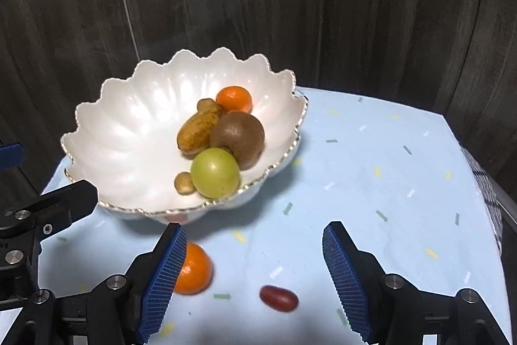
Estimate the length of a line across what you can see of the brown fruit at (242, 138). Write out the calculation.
Actual size ≈ 5.6 cm
Edges: (218, 120), (261, 153)
Size in pixels = √((261 − 218)² + (153 − 120)²) = 54 px
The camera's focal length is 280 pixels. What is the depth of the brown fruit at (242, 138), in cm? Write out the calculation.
Distance from the camera = focal length × actual size / size in pixels = 280 × 5.6 / 54 = 29.0 cm
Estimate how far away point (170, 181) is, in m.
0.30
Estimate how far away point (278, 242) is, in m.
0.25
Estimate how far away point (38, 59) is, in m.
0.40
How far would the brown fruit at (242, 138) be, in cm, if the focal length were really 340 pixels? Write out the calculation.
Distance from the camera = focal length × actual size / size in pixels = 340 × 5.6 / 54 = 35.3 cm
